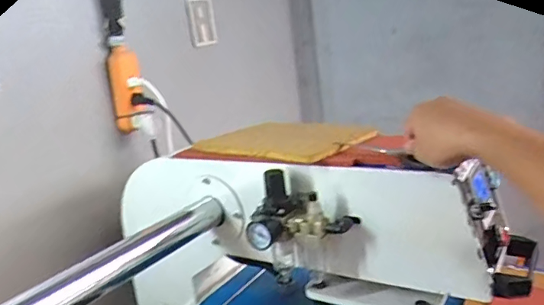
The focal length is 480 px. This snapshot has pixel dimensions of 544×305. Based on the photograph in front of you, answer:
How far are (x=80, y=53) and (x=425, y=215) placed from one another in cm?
75.3

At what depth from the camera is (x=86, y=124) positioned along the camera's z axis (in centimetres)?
103.7

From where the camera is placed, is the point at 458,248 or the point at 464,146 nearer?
the point at 464,146

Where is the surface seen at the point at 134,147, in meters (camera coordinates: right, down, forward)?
(-0.306, -0.011, 1.065)

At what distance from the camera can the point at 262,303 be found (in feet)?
2.716

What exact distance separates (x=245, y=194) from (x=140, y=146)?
409mm

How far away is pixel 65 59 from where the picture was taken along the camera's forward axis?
3.222ft

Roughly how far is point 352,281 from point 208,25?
2.738 feet

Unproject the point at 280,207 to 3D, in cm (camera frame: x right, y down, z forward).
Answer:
(1.2, 7.6, 66.1)

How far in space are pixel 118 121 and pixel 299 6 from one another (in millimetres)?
831

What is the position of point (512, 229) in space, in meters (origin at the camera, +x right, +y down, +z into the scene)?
(0.368, 0.118, 0.736)

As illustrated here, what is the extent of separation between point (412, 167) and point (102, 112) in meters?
0.706

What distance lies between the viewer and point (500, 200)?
0.674 m

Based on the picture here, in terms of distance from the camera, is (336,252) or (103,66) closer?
(336,252)

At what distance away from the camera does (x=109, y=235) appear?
1104 millimetres

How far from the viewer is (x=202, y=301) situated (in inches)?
34.24

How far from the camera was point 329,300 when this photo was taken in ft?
2.305

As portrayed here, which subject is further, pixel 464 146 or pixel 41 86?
pixel 41 86

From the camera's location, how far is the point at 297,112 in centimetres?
183.4

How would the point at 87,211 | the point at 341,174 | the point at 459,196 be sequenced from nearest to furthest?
1. the point at 459,196
2. the point at 341,174
3. the point at 87,211

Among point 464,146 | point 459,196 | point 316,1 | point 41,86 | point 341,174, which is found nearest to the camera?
point 464,146

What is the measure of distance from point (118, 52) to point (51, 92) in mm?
159

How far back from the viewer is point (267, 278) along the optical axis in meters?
0.881
